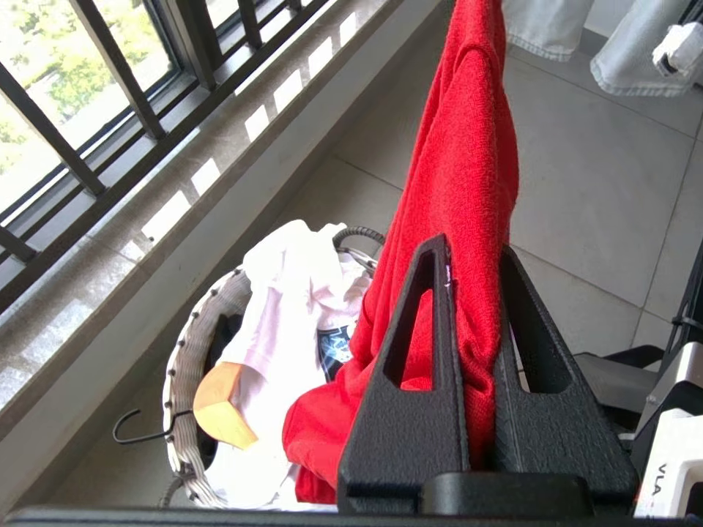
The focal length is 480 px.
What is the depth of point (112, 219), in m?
0.768
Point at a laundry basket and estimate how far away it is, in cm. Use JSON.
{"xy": [226, 297], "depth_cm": 68.3}
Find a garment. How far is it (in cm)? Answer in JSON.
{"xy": [307, 279], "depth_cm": 66.8}
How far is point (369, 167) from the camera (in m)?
1.171
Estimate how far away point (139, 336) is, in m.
0.798
